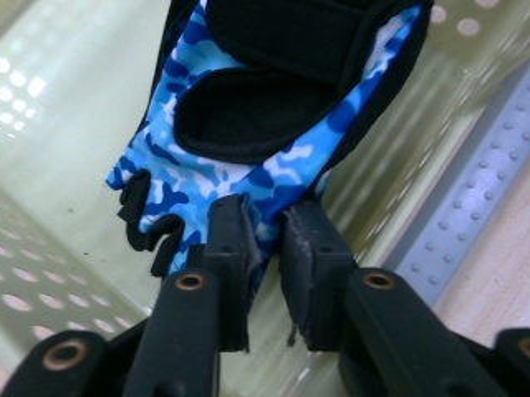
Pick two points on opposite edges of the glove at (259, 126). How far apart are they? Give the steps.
True span ≈ 5.6 cm
Opposite edges: (155, 87), (341, 157)
Span in pixels = √((341 − 155)² + (157 − 87)²) = 199 px
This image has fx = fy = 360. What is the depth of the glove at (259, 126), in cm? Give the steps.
Depth = focal length × true span ÷ span in pixels = 360 × 5.6 ÷ 199 = 10.1 cm
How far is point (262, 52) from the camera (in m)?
0.10
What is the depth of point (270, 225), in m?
0.09
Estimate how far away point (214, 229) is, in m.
0.08
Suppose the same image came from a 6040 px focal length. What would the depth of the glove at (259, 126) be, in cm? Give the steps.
Depth = focal length × true span ÷ span in pixels = 6040 × 5.6 ÷ 199 = 170.0 cm
